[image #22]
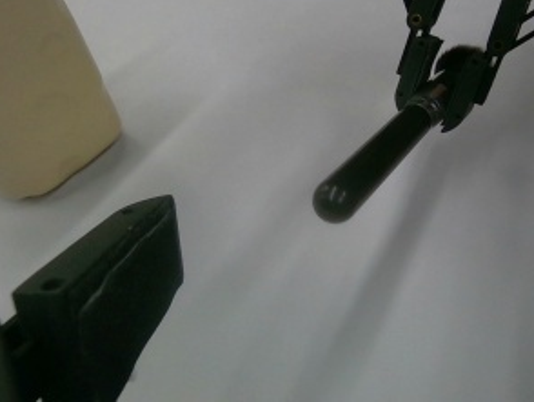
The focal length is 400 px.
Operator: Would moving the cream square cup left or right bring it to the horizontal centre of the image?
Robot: right
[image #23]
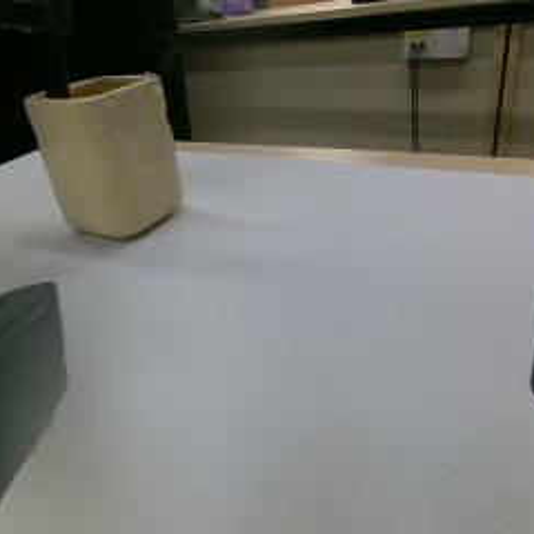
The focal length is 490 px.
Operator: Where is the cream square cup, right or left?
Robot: left
